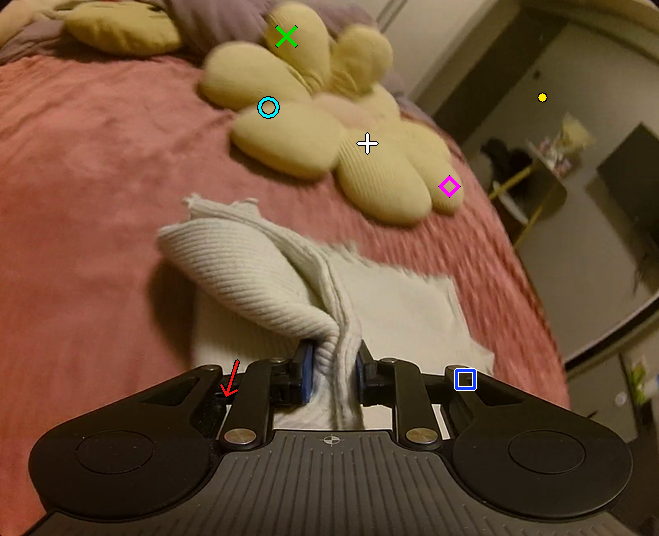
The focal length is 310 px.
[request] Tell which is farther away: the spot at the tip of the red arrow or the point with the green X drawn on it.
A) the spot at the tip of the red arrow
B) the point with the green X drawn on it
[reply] B) the point with the green X drawn on it
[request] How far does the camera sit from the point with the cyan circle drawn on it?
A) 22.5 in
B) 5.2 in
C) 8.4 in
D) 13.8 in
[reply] D) 13.8 in
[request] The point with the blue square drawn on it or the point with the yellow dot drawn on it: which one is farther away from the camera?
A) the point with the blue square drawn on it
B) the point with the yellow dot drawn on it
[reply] B) the point with the yellow dot drawn on it
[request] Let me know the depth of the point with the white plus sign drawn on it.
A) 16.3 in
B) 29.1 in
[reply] A) 16.3 in
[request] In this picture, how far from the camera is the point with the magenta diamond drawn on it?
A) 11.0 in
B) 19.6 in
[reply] B) 19.6 in
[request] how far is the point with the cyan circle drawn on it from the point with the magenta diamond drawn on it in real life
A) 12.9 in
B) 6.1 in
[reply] A) 12.9 in
